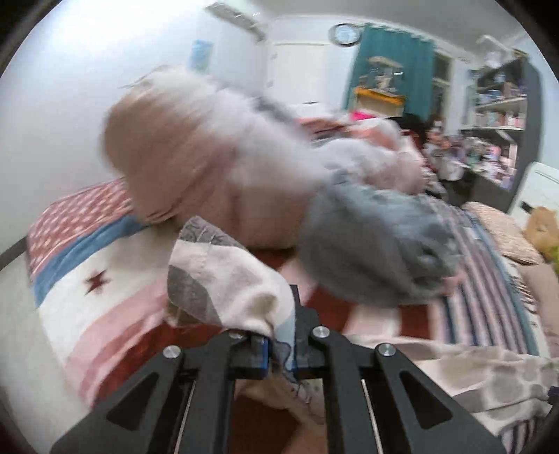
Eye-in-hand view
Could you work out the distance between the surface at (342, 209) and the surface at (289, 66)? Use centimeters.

334.6 centimeters

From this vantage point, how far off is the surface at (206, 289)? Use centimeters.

8.1 centimeters

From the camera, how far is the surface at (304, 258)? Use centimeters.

34.1 centimeters

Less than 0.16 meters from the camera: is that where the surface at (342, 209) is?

nope

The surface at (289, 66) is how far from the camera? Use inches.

97.6 inches

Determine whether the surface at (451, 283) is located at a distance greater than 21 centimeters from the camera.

yep

